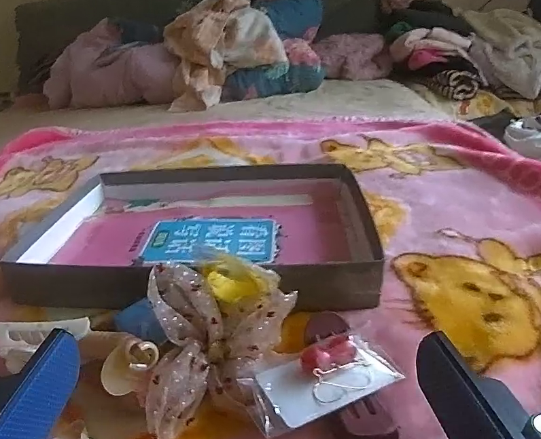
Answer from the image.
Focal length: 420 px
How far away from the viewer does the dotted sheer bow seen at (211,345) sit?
Roughly 221 mm.

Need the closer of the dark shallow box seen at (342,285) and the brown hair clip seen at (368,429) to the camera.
The brown hair clip.

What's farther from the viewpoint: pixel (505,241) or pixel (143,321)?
Pixel (505,241).

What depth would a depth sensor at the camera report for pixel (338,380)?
Roughly 209 mm.

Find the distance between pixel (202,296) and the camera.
Roughly 219 mm.

